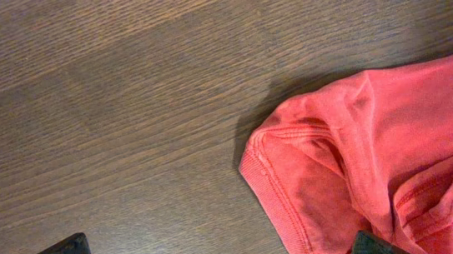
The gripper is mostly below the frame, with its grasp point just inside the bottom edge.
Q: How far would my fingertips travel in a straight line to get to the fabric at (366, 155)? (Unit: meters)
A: 0.146 m
